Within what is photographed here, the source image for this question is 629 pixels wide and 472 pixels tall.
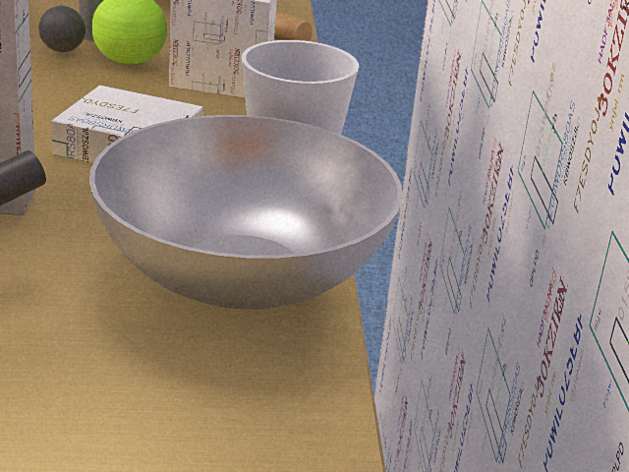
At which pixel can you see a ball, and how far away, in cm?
(62, 29), 97.7 cm

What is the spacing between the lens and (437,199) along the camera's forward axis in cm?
120.0

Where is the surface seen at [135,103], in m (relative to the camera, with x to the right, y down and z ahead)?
(-0.133, -0.098, 0.852)

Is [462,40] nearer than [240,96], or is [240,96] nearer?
[240,96]

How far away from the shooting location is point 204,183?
75.4 centimetres

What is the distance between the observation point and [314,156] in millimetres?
754

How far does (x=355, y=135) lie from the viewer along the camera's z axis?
271.4cm

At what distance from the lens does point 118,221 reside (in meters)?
0.622

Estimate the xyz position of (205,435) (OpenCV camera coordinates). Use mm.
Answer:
(-54, 99, 572)

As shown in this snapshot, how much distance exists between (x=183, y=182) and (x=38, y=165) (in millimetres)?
116

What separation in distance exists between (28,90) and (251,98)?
14.9 centimetres

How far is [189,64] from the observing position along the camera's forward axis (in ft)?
3.088

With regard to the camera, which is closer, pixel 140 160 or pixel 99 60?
pixel 140 160

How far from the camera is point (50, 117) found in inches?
34.78

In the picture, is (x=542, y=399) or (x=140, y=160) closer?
(x=140, y=160)

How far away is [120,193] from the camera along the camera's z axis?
0.706 m

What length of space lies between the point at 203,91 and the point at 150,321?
0.341 metres

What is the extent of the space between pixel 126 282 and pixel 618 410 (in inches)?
11.61
